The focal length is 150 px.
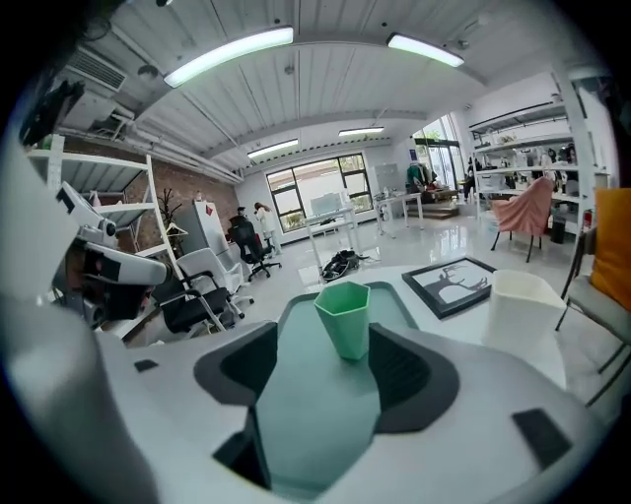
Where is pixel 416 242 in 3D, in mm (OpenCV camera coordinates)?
(1568, -129, 2169)

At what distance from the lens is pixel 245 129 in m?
2.253

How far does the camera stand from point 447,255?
1532 millimetres

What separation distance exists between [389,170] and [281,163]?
138.46 inches

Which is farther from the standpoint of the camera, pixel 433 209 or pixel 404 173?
pixel 404 173

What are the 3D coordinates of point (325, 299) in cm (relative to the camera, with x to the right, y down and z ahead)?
(0.8, 6.5, 19.1)

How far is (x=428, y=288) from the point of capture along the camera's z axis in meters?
0.252

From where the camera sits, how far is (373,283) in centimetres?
32.5

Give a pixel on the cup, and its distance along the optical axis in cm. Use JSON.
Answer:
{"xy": [345, 318], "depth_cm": 14.8}

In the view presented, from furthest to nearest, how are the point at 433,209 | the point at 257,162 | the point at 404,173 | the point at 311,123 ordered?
the point at 404,173, the point at 257,162, the point at 433,209, the point at 311,123

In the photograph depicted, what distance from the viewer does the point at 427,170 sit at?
13.764ft

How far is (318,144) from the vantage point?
3.901 m

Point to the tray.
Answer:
(315, 414)

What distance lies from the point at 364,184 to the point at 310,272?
385.3cm

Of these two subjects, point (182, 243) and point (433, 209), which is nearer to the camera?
point (182, 243)

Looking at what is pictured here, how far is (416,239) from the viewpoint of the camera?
229.9cm

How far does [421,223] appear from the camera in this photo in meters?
2.664

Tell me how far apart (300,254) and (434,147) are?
6.065 meters

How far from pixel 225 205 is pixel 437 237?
4.824 metres
